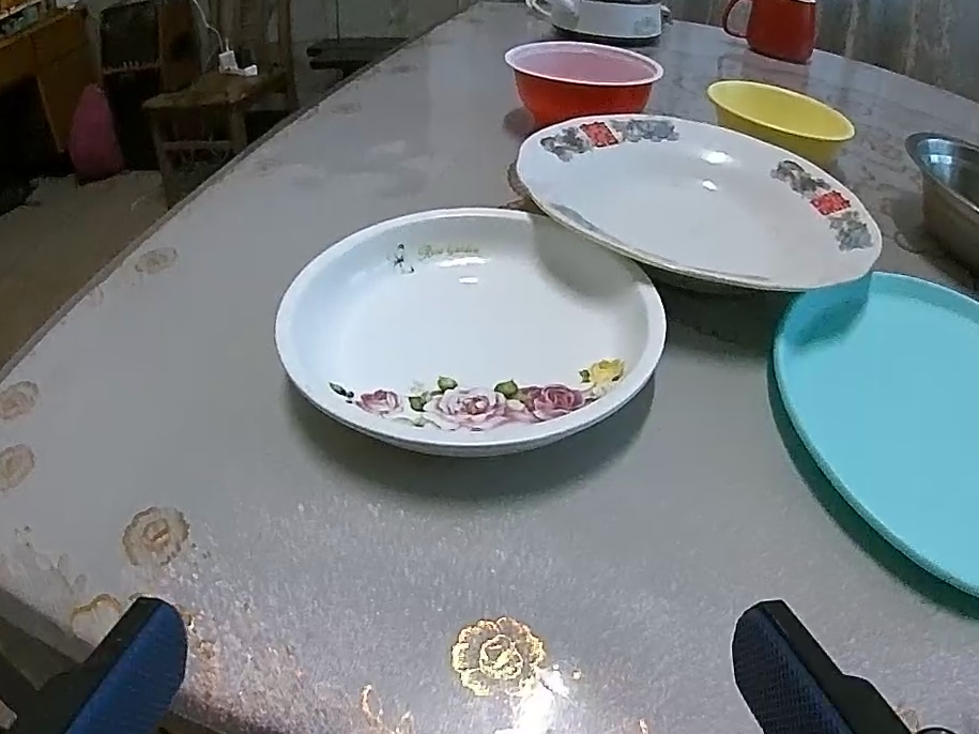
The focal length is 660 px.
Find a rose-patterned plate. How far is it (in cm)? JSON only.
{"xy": [469, 329], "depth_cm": 28.3}
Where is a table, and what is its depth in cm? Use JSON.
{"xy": [355, 580], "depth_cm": 20.4}
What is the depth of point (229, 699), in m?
0.174
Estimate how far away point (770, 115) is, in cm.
45.0
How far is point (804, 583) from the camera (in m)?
0.194
